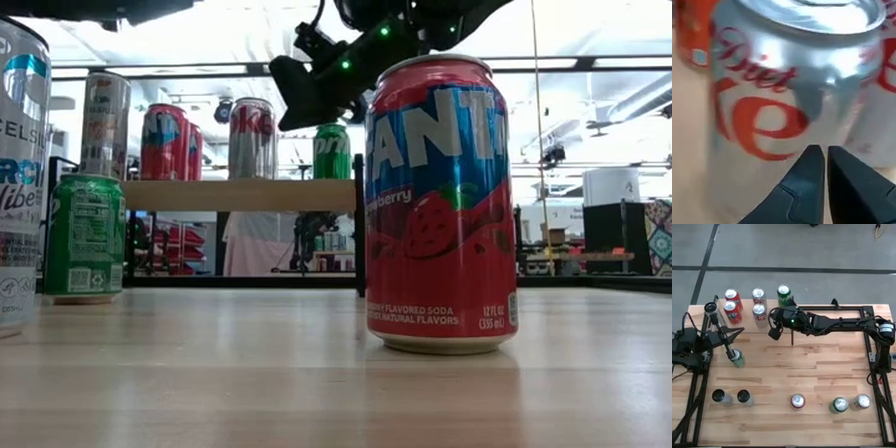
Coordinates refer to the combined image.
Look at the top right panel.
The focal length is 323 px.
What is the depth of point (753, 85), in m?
0.11
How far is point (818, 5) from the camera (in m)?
0.11
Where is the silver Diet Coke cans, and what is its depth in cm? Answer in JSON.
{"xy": [787, 80], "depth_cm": 10.9}
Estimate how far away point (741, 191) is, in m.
0.15
